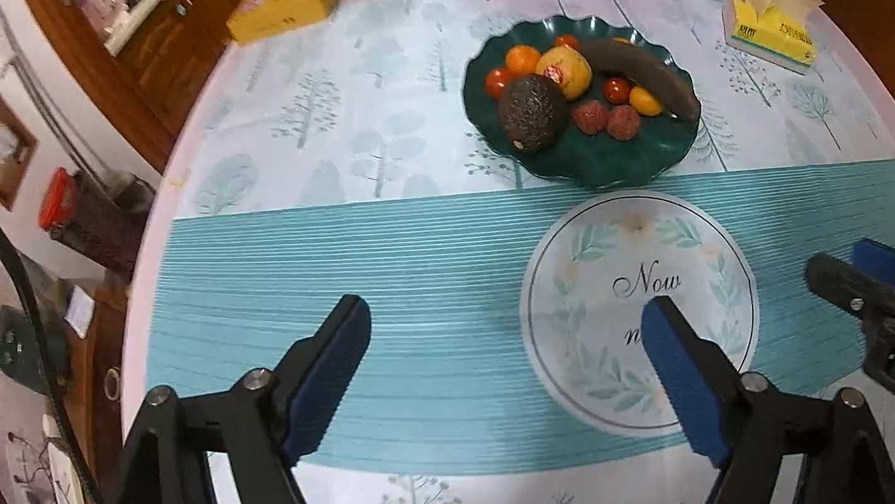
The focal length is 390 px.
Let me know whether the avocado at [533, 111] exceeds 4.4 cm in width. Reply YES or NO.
YES
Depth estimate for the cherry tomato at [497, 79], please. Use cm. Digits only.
36.9
